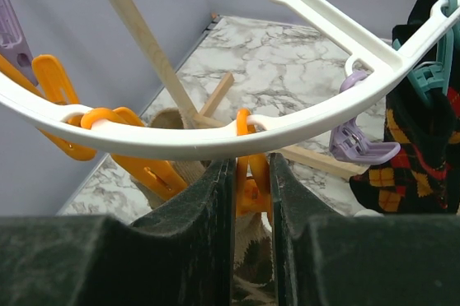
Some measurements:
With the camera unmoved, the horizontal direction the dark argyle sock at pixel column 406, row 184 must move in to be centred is left.
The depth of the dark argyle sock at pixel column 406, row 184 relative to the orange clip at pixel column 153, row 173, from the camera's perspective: farther.
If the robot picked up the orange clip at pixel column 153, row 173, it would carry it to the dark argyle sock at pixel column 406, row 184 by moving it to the right in the frame.
